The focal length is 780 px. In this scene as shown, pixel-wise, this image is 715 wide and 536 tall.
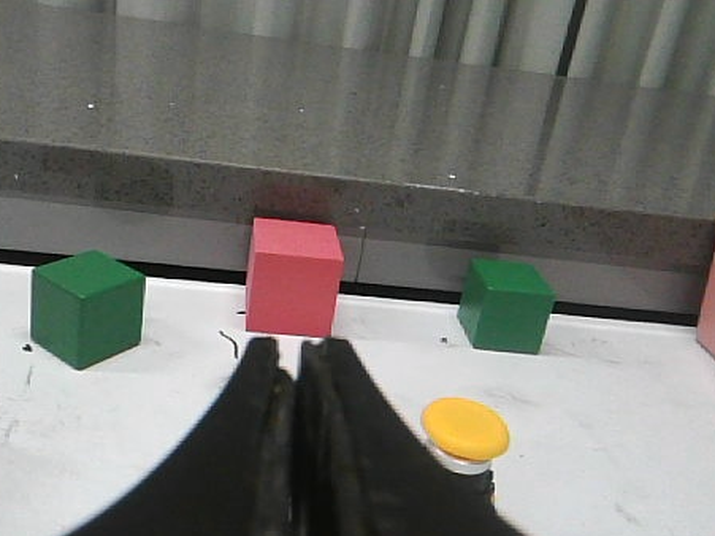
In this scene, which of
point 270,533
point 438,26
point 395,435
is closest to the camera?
point 270,533

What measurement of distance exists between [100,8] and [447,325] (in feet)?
2.632

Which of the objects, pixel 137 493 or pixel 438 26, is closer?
pixel 137 493

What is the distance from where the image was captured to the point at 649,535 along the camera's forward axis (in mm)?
415

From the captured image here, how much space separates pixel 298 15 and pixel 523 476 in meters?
0.876

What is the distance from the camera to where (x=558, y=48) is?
1199mm

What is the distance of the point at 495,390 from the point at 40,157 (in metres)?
0.345

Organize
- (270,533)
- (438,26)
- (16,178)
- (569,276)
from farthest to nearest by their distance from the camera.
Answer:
(438,26)
(569,276)
(16,178)
(270,533)

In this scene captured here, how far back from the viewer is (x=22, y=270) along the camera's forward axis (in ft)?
1.793

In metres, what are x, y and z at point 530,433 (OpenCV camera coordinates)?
(0.102, 0.098, 0.480)

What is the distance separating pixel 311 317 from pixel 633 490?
0.216m

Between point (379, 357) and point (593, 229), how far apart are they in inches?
7.91

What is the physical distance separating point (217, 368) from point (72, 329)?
0.091 m

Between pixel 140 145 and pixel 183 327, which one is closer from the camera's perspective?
pixel 183 327

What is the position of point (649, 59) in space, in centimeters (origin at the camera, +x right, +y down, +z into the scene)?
(44.9, -32.3, 122.1)

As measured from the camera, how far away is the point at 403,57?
44.65 inches

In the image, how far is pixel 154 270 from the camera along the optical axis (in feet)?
1.902

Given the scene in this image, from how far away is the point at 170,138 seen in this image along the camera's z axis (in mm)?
578

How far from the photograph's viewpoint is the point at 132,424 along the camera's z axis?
417 millimetres

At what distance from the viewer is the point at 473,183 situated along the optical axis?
0.599m

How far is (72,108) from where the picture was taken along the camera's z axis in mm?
605

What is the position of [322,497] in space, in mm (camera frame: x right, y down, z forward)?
(-4, 26, 92)
